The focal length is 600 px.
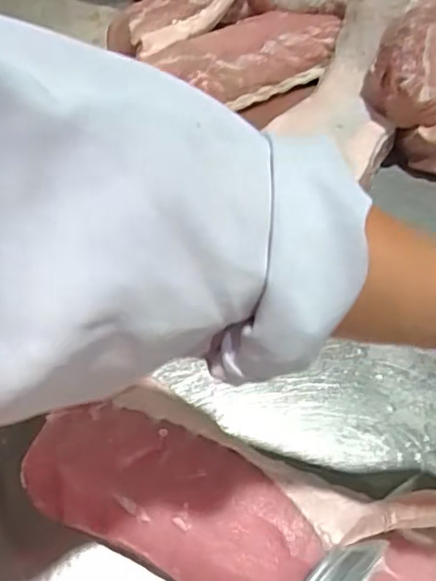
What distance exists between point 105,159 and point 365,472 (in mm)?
401

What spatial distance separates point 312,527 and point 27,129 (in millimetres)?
354

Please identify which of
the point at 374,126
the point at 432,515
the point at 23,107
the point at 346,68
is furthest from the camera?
the point at 346,68

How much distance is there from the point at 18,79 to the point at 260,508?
34.9cm

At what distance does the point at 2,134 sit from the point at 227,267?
0.098 meters

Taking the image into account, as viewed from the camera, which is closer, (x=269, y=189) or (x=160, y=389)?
(x=269, y=189)

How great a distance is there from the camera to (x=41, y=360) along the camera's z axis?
0.230m

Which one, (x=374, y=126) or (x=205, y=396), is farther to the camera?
(x=374, y=126)

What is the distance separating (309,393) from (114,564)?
366 millimetres

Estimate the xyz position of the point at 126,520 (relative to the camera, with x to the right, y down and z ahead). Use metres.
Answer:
(-0.070, 0.177, 0.457)

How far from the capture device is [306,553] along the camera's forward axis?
43.4cm

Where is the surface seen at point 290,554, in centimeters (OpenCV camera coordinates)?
(5.3, 19.3, 43.4)

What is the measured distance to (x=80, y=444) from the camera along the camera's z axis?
1.595 feet

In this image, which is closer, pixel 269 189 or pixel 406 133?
pixel 269 189

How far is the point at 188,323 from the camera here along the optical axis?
0.254 m

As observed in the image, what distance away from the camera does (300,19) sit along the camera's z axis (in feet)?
2.682

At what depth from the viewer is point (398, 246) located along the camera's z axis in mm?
275

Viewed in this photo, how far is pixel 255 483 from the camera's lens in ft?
1.524

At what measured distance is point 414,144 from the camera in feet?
2.329

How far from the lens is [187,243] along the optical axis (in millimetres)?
240

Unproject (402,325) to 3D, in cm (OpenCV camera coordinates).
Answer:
(8.9, 1.7, 28.8)

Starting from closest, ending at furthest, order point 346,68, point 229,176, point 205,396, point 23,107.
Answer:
1. point 23,107
2. point 229,176
3. point 205,396
4. point 346,68
